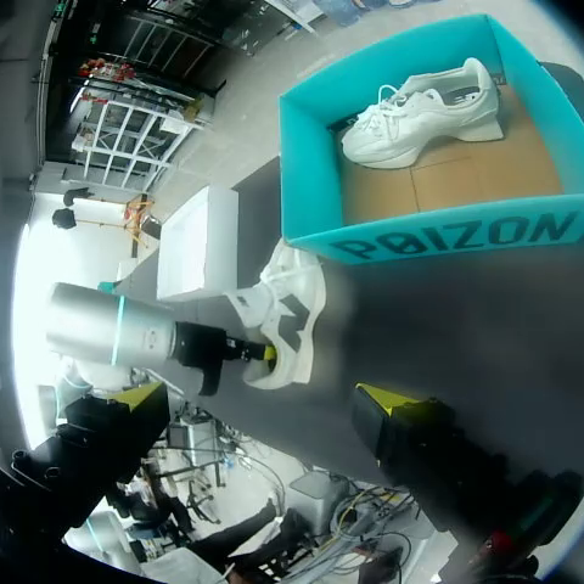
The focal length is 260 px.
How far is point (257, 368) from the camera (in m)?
0.455
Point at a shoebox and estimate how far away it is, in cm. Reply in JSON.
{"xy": [420, 203], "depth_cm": 32.0}
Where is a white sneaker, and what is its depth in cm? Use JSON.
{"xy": [285, 304], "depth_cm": 43.8}
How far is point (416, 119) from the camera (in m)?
0.237
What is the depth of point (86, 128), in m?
2.705
